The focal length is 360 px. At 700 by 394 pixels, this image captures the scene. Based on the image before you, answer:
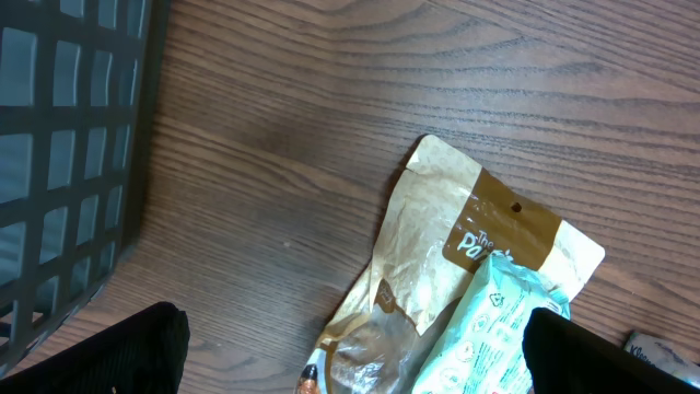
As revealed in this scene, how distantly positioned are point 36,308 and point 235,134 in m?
0.141

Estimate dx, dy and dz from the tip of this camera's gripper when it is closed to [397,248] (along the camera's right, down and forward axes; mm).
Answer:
(31, -1, 131)

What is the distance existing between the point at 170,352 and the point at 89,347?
29 millimetres

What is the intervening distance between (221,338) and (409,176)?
0.195 meters

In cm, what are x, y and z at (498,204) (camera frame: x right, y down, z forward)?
(9.5, 0.4, 22.8)

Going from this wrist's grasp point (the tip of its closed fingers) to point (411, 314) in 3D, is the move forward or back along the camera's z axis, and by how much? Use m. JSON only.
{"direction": "forward", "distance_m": 0.127}

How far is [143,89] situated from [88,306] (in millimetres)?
186

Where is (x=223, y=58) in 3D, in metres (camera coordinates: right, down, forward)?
(-0.084, -0.092, 0.233)

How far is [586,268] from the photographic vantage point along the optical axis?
247mm

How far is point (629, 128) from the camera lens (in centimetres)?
22.9

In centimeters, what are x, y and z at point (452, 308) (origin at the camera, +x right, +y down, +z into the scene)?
(6.2, 6.8, 21.8)

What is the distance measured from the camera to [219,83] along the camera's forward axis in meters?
0.237

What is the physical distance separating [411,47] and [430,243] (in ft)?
0.407

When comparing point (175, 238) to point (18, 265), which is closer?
point (18, 265)

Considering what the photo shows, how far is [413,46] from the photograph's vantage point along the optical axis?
0.225 m

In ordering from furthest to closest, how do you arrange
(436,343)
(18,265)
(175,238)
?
(175,238), (436,343), (18,265)

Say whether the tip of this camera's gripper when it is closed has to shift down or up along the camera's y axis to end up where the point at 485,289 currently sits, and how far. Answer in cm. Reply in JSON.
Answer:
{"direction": "down", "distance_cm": 2.0}

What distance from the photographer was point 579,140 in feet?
0.761

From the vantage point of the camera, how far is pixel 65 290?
0.573 ft

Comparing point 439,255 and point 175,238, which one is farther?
point 175,238

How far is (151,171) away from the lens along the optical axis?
0.253 metres

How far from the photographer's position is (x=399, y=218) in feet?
0.739

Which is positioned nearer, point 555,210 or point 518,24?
point 518,24

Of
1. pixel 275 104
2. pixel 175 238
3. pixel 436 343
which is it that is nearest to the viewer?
pixel 436 343

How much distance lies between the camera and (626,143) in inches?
9.08

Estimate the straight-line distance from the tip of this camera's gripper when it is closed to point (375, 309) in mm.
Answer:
158

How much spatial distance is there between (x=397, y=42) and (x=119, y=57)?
156 mm
